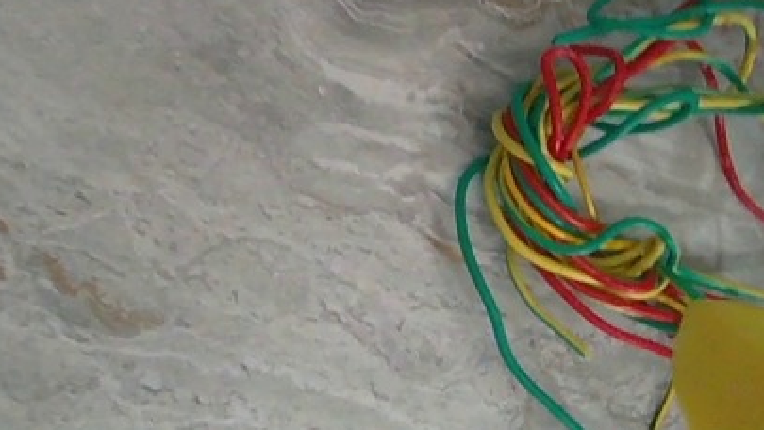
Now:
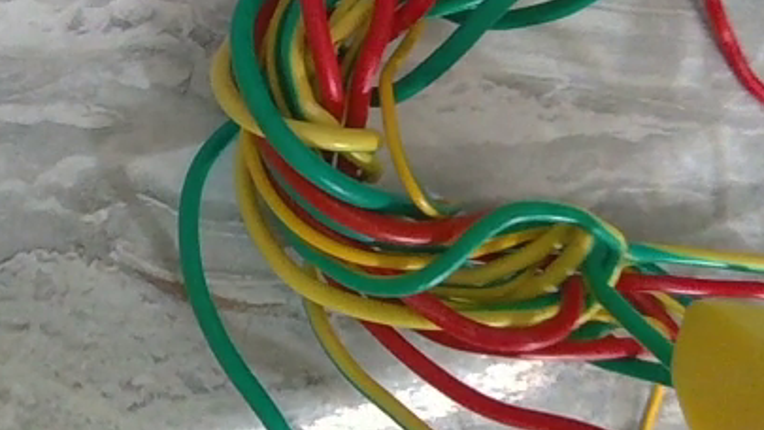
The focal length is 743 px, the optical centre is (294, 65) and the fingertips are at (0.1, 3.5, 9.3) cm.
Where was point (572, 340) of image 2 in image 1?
[649, 303]
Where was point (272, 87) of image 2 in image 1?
[534, 136]
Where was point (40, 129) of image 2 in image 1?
[388, 147]
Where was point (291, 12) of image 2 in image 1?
[536, 104]
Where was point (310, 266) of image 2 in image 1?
[525, 237]
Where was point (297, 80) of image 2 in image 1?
[541, 136]
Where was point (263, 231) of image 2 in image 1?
[501, 213]
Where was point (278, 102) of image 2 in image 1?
[536, 144]
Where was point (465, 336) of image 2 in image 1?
[599, 285]
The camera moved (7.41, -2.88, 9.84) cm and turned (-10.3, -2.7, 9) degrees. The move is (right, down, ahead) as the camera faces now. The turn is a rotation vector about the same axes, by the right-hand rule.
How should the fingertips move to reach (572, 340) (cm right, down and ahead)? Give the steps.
In image 1: (649, 303)
Lens distortion: small
With the camera's turn undone = (649, 303) rotated by (10.3, 2.7, -9) degrees = (703, 107)
Disparity in y = 107 - 340 = -233 px
Pixels from centre = 107 - 65 = 42 px
Depth = (focal length * move down - pixels from centre * move ahead) / disparity = (743 * (-2.88) - 42 * 9.84) / (-233) = (-2139.84 - 413.28) / (-233) = -2553.12 / (-233) = 11.0 cm
Right of the camera = (x - centre x) * depth / focal length = (572 - 294) * 11.0 / 743 = 4.1 cm
Down from the camera = (y - centre y) * depth / focal length = (340 - 65) * 11.0 / 743 = 4.1 cm
From the fingertips = (right, down, depth) - fingertips = (4.1, 4.1, 11.0) - (0.1, 3.5, 9.3) = (4.0, 0.6, 1.7) cm
Would the fingertips close on that exact spot? maybe
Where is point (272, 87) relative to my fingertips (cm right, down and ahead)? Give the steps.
In image 1: (534, 136)
Lens distortion: small
With the camera's turn undone = (534, 136) rotated by (10.3, 2.7, -9) degrees = (572, -39)
Disparity in x = 572 - 272 = 300 px
Pixels from centre = 572 - 294 = 278 px
Depth = (focal length * move right - pixels from centre * move ahead) / disparity = (743 * 7.41 - 278 * 9.84) / 300 = (5505.63 - 2735.52) / 300 = 2770.11 / 300 = 9.2 cm
Right of the camera = (x - centre x) * depth / focal length = (272 - 294) * 9.2 / 743 = -0.3 cm
Down from the camera = (y - centre y) * depth / focal length = (87 - 65) * 9.2 / 743 = 0.3 cm
From the fingertips = (right, down, depth) - fingertips = (-0.3, 0.3, 9.2) - (0.1, 3.5, 9.3) = (-0.4, -3.2, -0.1) cm
Would the fingertips close on that exact spot? no
